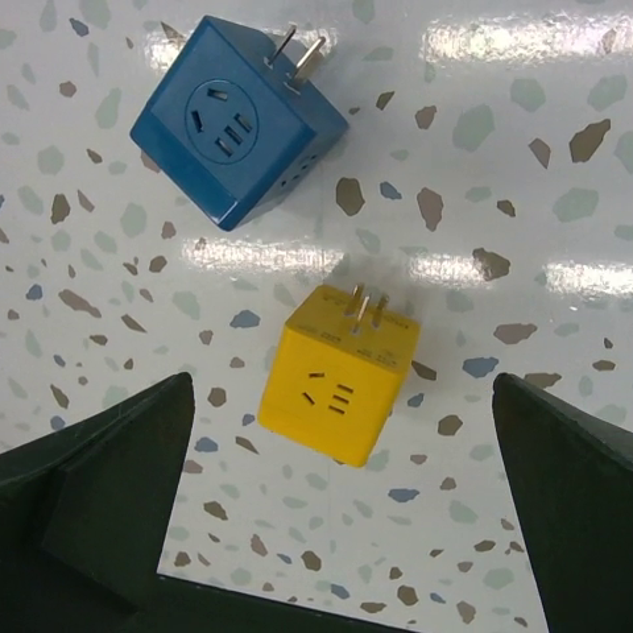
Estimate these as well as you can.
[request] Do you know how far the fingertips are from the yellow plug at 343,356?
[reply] around 0.08m
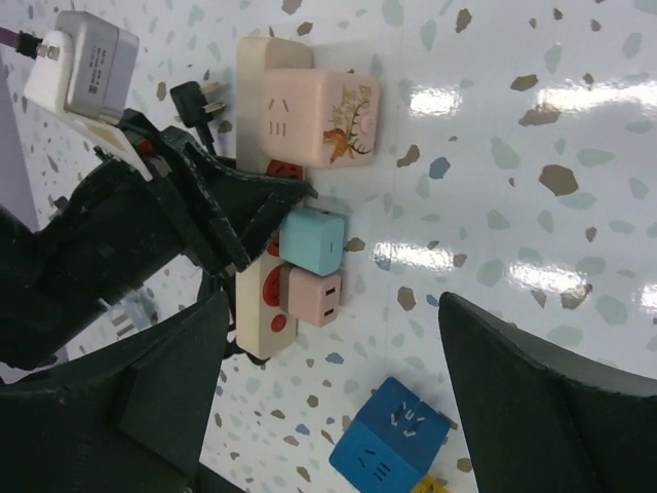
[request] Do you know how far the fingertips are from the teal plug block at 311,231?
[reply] around 0.15m
